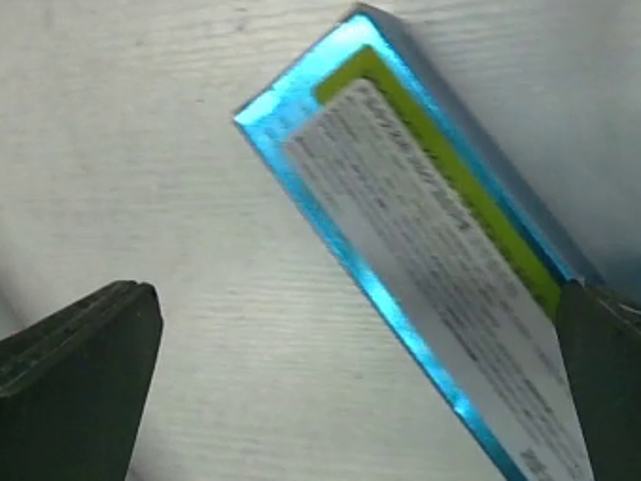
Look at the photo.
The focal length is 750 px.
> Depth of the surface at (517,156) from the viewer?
22.1 centimeters.
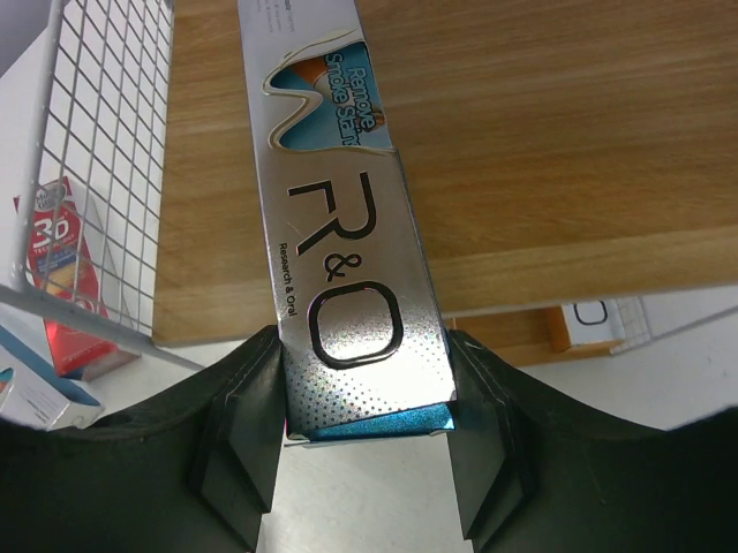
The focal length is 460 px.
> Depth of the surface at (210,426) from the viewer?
7.8 centimeters.
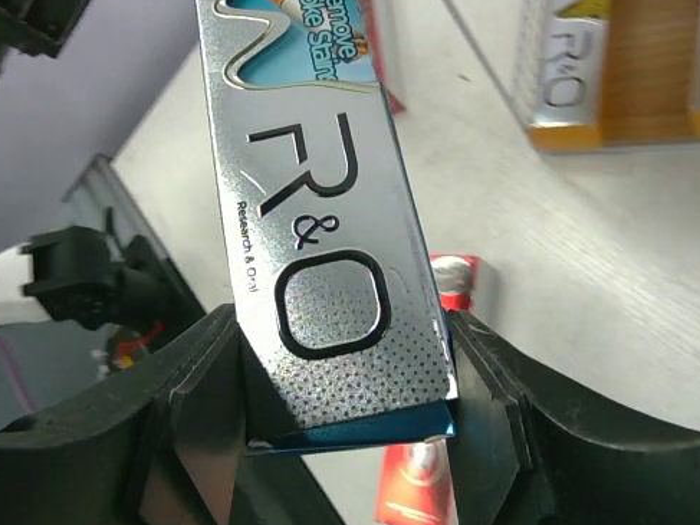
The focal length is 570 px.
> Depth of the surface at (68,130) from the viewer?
76.7 centimeters.
